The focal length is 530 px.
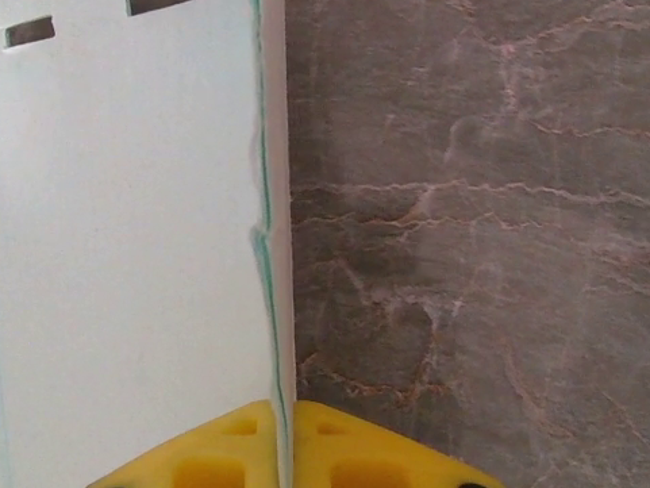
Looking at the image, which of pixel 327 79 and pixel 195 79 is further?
pixel 327 79

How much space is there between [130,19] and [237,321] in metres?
0.074

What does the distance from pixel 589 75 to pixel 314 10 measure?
0.078m

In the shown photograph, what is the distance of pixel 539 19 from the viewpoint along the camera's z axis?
146 millimetres

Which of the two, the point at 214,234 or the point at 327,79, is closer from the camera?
the point at 214,234

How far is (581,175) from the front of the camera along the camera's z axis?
0.477ft

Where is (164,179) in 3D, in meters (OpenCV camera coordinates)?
(-0.037, -0.015, 0.119)

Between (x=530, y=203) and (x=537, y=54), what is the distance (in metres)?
0.041

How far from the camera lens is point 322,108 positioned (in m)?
0.150

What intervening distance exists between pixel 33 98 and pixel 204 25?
0.049 m

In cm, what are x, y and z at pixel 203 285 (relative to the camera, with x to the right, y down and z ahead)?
(-2.8, 1.0, 12.1)

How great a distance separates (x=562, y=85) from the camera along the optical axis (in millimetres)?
146

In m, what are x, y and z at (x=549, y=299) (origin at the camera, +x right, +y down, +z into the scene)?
(0.060, 0.015, 0.146)

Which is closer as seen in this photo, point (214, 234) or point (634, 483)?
point (214, 234)

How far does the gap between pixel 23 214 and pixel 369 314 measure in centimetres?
9.6

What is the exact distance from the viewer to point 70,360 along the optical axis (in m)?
0.132

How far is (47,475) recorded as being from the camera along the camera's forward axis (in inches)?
5.48

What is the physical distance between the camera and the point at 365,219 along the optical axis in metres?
0.150

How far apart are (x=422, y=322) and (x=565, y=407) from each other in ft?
0.143

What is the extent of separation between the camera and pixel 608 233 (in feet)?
0.476

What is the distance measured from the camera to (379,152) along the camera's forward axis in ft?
0.490
